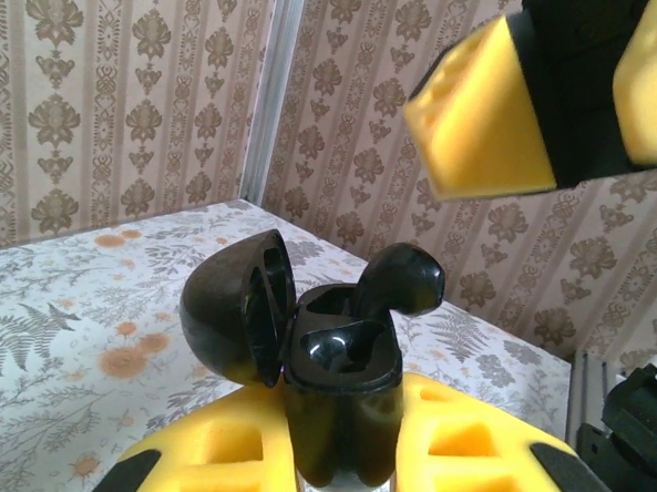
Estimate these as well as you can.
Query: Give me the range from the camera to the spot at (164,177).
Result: 796 millimeters
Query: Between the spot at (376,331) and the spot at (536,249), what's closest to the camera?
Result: the spot at (376,331)
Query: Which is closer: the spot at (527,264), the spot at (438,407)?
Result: the spot at (438,407)
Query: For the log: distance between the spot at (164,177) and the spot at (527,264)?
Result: 667 millimeters
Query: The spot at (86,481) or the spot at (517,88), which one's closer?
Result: the spot at (517,88)
